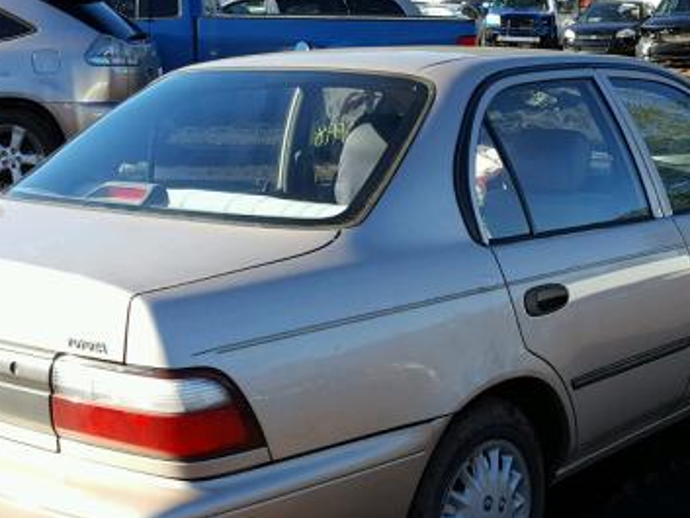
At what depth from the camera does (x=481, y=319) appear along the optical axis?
11.1 feet

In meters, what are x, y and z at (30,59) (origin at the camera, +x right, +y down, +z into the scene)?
(-2.41, -1.53, 9.61)

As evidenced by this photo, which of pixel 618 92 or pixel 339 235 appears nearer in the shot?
pixel 339 235

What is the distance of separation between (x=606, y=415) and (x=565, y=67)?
117 centimetres

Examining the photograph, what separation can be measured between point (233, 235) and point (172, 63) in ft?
32.4

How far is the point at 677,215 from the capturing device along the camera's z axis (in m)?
4.35

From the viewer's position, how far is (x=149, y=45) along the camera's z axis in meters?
10.2

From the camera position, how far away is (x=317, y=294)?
3020 millimetres

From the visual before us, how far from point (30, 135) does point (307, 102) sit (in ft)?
20.5

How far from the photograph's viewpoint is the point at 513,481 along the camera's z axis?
11.9ft

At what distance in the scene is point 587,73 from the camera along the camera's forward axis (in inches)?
168

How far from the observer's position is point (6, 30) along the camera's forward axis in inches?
383

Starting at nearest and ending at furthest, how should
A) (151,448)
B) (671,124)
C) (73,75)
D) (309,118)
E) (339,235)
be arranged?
(151,448) < (339,235) < (309,118) < (671,124) < (73,75)

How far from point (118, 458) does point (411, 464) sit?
2.55 ft

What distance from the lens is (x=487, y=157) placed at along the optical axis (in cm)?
373

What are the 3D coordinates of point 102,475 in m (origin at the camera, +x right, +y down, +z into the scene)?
(-0.55, 0.49, 2.82)

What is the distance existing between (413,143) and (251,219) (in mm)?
504

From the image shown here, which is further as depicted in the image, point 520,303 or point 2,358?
point 520,303

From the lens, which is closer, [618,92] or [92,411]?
[92,411]

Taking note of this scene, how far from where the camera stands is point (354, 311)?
121 inches

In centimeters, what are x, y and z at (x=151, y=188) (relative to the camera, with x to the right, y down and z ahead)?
(-58, -21, 378)

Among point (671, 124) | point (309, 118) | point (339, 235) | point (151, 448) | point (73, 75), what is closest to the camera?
point (151, 448)

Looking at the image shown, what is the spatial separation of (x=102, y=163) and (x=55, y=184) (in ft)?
0.53
